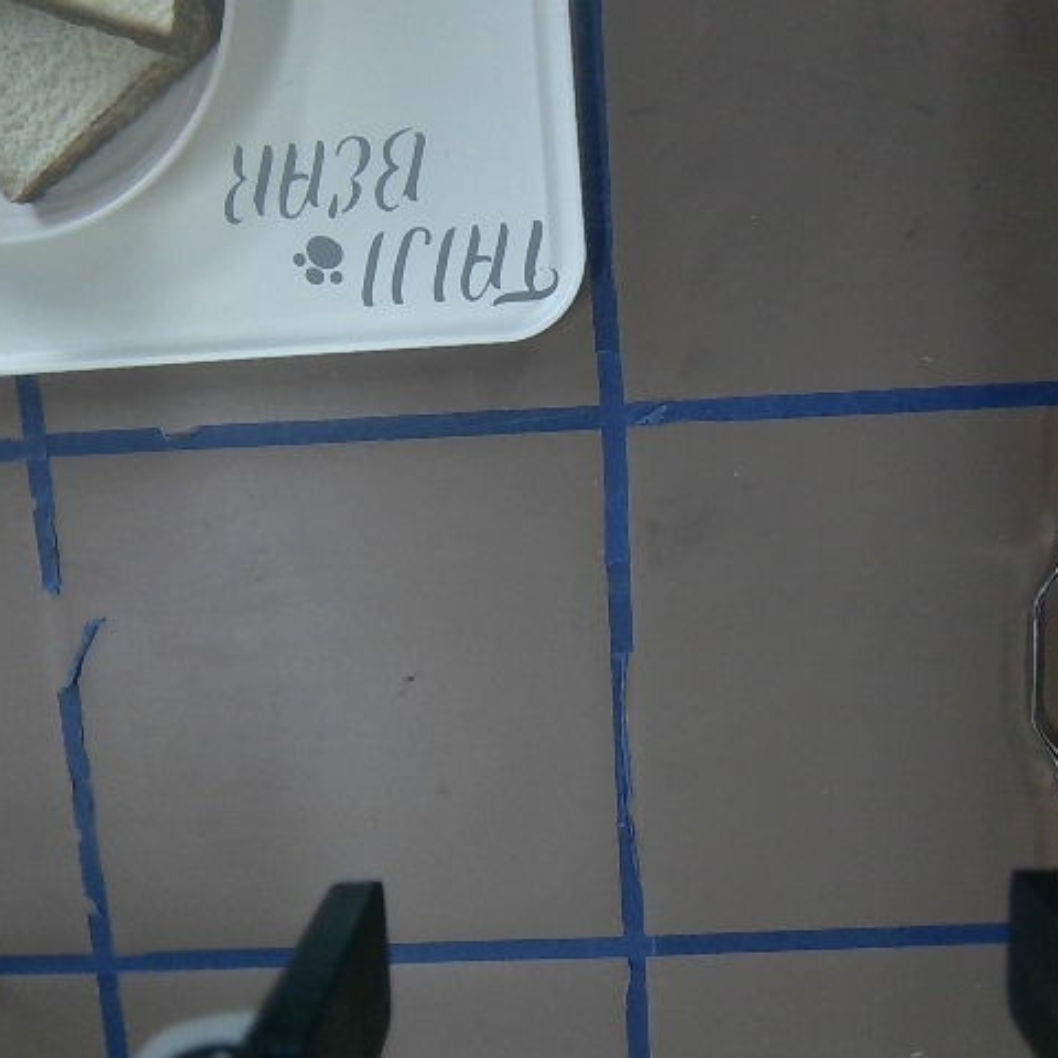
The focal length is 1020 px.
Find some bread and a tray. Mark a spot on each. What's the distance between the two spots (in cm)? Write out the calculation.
Bread: at (40, 87), depth ≈ 40.0 cm
Tray: at (373, 192), depth ≈ 41.2 cm
Difference in the image plane ≈ 13.5 cm
Depth difference = 41.2 − 40.0 = 1.2 cm
Straight-line distance = √(difference in the image plane² + depth difference²) = √(13.5² + 1.2²) = 13.6 cm
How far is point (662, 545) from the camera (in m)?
0.434
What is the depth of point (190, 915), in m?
0.462
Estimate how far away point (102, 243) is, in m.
0.418
